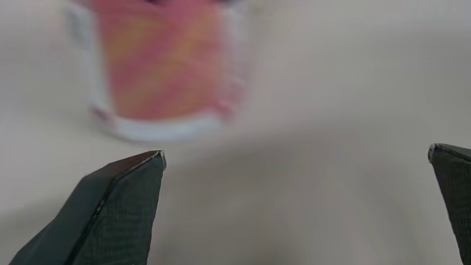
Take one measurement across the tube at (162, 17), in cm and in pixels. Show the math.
Physical size ≈ 5.8 cm
Edges: (71, 17), (243, 17)
Size in the image = 243 − 71 = 172 px
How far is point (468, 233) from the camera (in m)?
0.085
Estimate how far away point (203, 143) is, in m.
0.152
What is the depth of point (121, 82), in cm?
13.6
